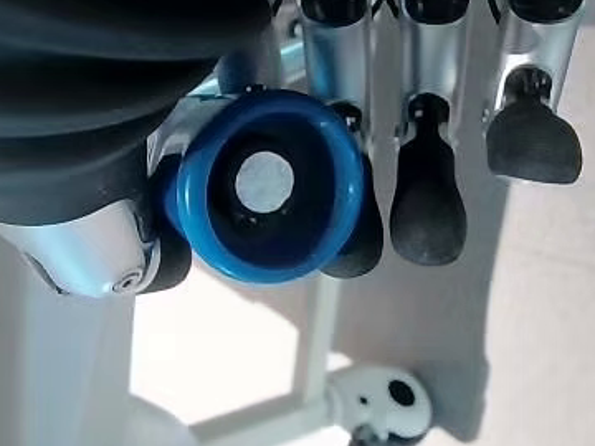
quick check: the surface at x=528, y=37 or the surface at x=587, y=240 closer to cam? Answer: the surface at x=528, y=37
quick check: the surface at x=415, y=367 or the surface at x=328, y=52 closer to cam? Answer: the surface at x=328, y=52
